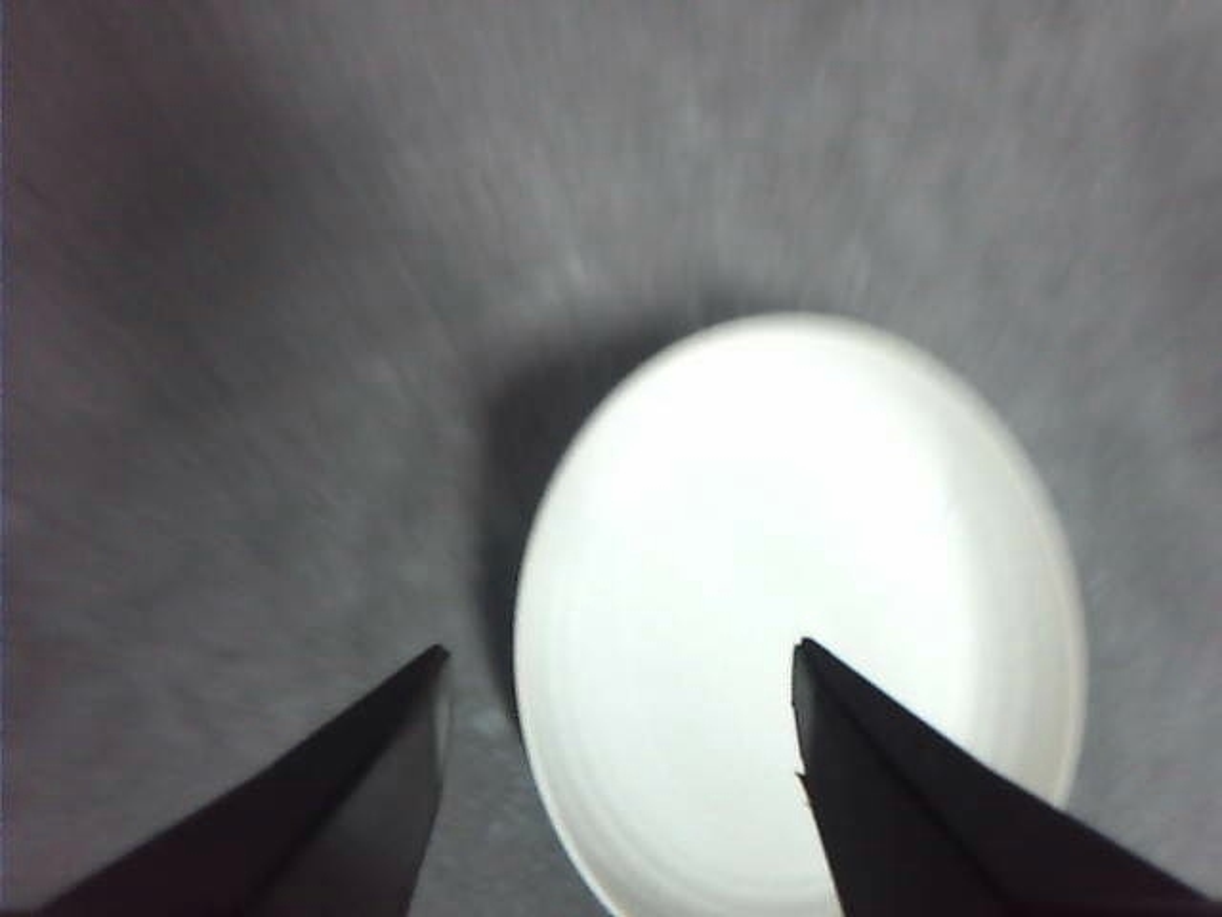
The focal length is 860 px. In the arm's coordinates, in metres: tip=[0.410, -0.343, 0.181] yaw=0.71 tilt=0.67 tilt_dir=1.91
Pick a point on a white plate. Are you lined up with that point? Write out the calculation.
White plate: pixel (791, 478)
Going straight down, the gripper lands at: (488, 679)
Error right in the image ≈ 0.103 m
Error up in the image ≈ 0.069 m
Image right, in the arm's axes = (cos(yaw), sin(yaw)) = (cos(0.71), sin(0.71)) = (0.758, 0.652)
Image up, in the arm's axes = (-sin(yaw), cos(yaw)) = (-0.652, 0.758)
Move = error right × image right + error up × image up = 0.103 × (0.758, 0.652) + 0.069 × (-0.652, 0.758) = (0.033, 0.119) m
Target = tip + move = (0.410, -0.343) + (0.033, 0.119) = (0.443, -0.224) m
Distance to move = √(0.033² + 0.119²) = 0.123 m
Lined up (within 0.02 m)? 0.123 ≥ 0.02, so no
